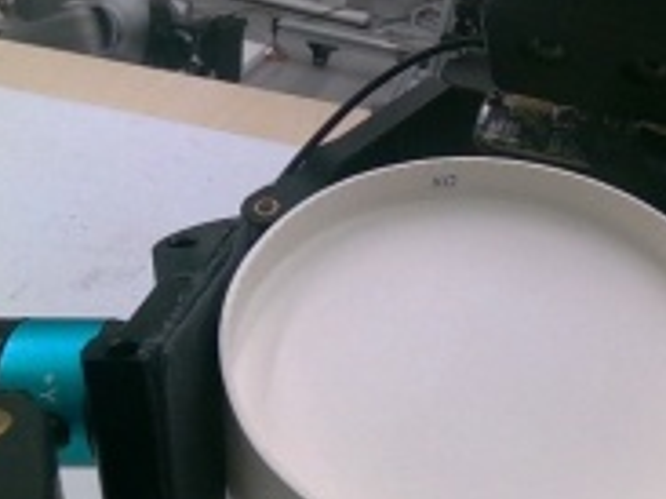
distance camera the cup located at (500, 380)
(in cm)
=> 8cm
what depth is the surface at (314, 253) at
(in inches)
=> 4in
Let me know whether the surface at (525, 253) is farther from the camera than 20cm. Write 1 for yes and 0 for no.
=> 0
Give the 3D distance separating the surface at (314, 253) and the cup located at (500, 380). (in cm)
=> 3cm
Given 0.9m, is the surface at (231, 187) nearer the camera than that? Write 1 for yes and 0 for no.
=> 1
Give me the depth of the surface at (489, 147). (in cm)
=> 16cm
